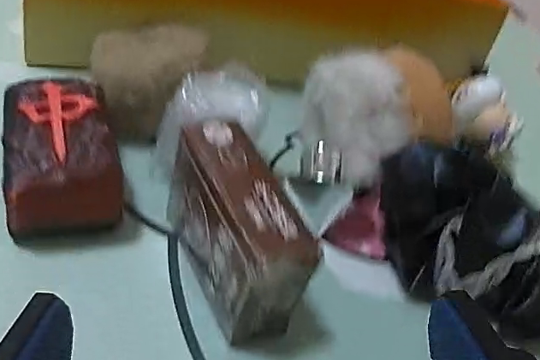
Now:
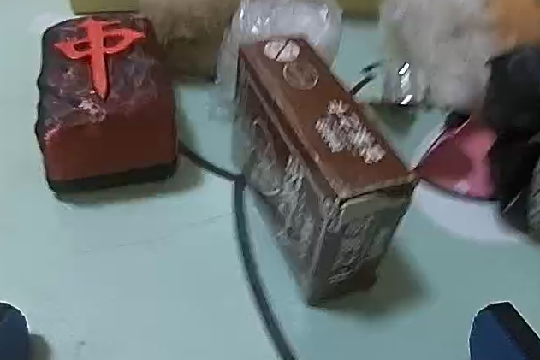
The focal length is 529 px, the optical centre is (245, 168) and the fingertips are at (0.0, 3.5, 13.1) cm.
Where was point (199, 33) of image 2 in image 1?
[144, 102]
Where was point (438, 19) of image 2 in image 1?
[355, 103]
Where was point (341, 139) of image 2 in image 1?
[264, 216]
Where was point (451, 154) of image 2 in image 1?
[356, 218]
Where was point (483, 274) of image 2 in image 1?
[382, 324]
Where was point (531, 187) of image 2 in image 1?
[435, 262]
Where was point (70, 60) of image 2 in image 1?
[32, 122]
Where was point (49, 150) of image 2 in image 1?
[12, 204]
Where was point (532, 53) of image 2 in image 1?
[425, 149]
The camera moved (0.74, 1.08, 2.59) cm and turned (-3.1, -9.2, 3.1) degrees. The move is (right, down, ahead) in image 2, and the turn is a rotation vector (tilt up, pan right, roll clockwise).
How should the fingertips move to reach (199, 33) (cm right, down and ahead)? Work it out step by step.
Match in image 1: (144, 102)
Lens distortion: small
With the camera's turn undone = (144, 102) rotated by (3.1, 9.2, -3.1) degrees = (226, 77)
Parallax in y = 77 - 33 = 44 px
Pixels from centre = 77 - 168 = -91 px
Depth = (focal length × move down - pixels from centre × move ahead) / parallax = (529 × 1.08 - (-91) × 2.59) / 44 = (571.32 - (-235.69)) / 44 = 807.01 / 44 = 18.3 cm
Right of the camera = (x - centre x) × depth / focal length = (199 - 245) × 18.3 / 529 = -1.6 cm
Down from the camera = (y - centre y) × depth / focal length = (33 - 168) × 18.3 / 529 = -4.7 cm
Offset = (right, down, depth) - fingertips = (-1.6, -4.7, 18.3) - (0.0, 3.5, 13.1) = (-1.6, -8.2, 5.2) cm
Between the fingers? no
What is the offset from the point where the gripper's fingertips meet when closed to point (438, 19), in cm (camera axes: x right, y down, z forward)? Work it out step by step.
Match in image 1: (355, 103)
Lens distortion: too large to triangulate
Estimated depth ≈ 18.0 cm
Right of the camera ≈ 7.1 cm
Down from the camera ≈ -5.5 cm
Offset = (right, down, depth) - fingertips = (7.1, -5.5, 18.0) - (0.0, 3.5, 13.1) = (7.1, -9.0, 4.9) cm
Between the fingers? no
